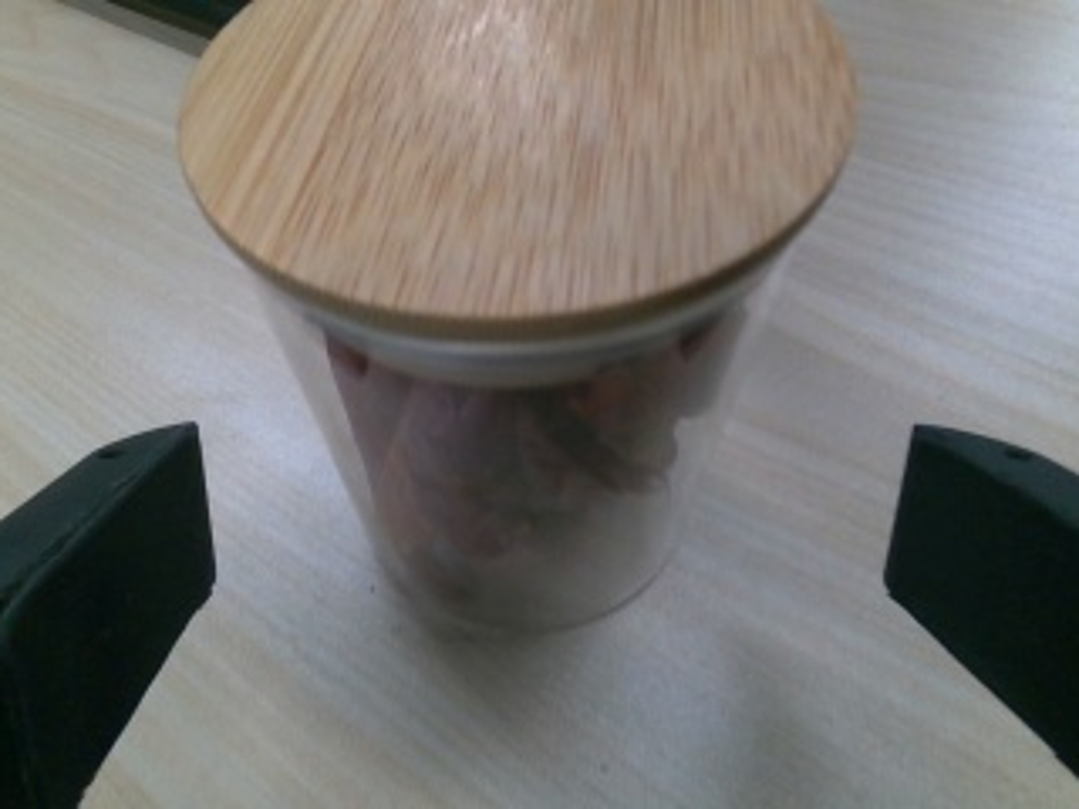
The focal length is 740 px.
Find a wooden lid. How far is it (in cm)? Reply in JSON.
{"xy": [490, 166], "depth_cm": 6.8}
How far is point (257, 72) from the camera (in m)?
0.080
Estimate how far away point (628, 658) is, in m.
0.126
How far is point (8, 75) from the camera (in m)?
0.244
